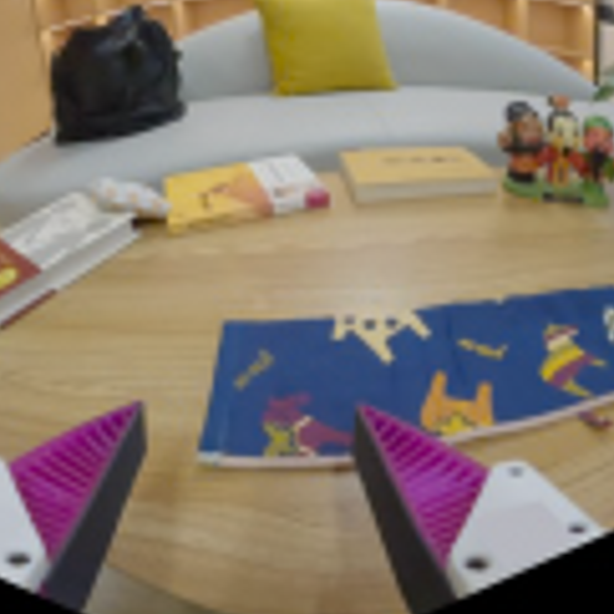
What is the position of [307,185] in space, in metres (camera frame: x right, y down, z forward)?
(0.002, -0.156, 0.559)

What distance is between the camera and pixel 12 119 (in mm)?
2097

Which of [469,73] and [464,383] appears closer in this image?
[464,383]

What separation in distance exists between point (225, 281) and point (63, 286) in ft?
0.600

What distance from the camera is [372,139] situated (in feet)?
3.118

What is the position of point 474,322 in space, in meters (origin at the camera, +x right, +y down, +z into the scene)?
(0.143, 0.016, 0.360)

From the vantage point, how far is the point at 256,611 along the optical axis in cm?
19.5

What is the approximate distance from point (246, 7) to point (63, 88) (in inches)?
78.56

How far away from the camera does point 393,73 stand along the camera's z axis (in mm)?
1348

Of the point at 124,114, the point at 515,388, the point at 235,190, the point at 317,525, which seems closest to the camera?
the point at 317,525

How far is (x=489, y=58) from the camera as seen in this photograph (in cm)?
132.2

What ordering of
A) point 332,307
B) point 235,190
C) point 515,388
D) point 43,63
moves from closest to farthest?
1. point 515,388
2. point 332,307
3. point 235,190
4. point 43,63

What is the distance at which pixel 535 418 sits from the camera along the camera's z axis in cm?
28.0

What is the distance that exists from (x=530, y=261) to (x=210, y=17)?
279.4cm

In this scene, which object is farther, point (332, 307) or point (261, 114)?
point (261, 114)

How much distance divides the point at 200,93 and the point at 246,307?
47.37 inches

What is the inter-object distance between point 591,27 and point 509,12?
2.168 feet

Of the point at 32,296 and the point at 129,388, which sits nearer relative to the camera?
the point at 129,388

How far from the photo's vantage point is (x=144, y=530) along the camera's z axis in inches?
9.17

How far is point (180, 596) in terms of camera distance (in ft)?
0.657

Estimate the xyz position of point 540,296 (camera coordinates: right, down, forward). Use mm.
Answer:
(221, -2, 377)

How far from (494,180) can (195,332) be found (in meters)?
0.447

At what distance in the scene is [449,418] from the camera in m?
0.289
